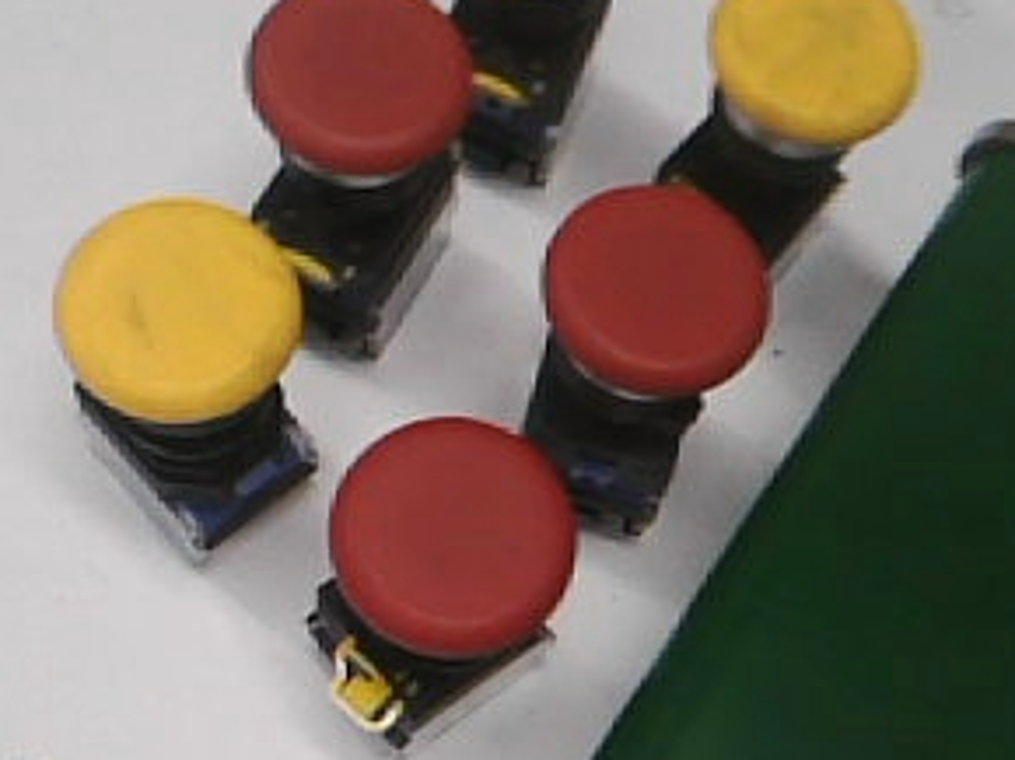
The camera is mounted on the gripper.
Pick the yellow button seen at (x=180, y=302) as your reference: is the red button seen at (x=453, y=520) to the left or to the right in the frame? right
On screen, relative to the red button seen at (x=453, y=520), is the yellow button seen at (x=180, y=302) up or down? up
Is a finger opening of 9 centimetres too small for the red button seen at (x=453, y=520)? No
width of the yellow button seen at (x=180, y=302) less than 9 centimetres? Yes
